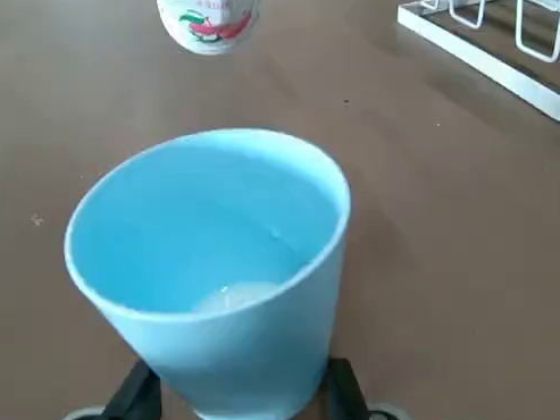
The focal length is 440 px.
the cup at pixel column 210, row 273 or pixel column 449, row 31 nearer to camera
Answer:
The cup at pixel column 210, row 273.
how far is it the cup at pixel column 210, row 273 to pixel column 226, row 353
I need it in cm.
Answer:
7.3 centimeters.
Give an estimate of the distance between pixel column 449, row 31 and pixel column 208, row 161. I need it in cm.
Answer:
34.5 centimeters.
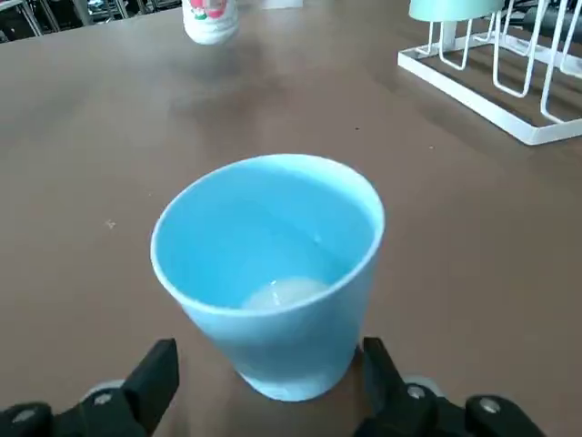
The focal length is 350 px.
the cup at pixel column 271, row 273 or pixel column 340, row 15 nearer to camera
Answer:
The cup at pixel column 271, row 273.
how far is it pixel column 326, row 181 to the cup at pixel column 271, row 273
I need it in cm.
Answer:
6.2 centimeters.
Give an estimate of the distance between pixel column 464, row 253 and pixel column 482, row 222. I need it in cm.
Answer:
3.1 centimeters.
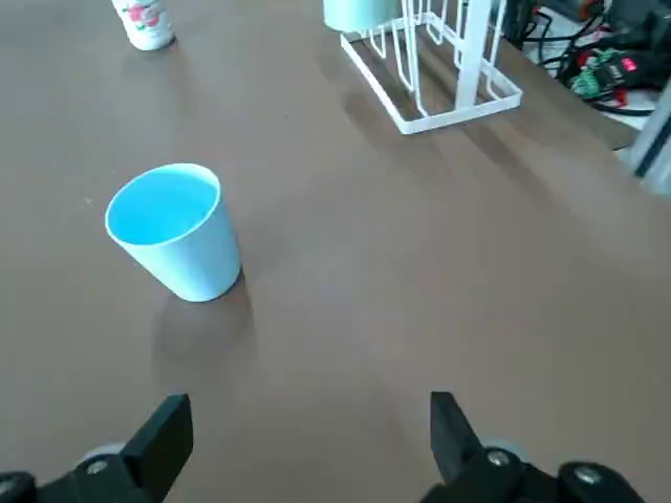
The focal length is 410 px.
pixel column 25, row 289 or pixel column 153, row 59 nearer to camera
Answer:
Pixel column 25, row 289.
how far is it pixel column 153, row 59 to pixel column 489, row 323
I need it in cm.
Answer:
58.1 centimeters.
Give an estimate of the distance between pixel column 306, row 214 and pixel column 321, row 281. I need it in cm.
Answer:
7.4 centimeters.
